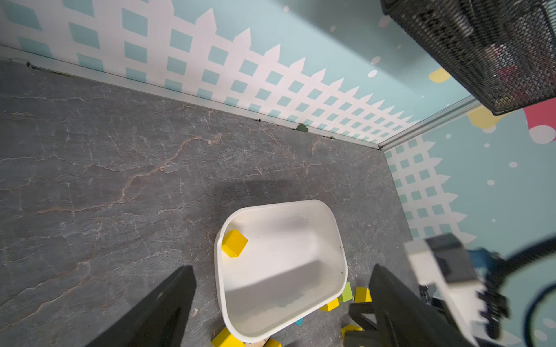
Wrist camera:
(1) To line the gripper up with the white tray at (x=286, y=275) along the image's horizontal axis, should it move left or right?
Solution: right
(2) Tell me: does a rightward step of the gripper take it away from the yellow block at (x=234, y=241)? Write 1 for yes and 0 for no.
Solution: 1
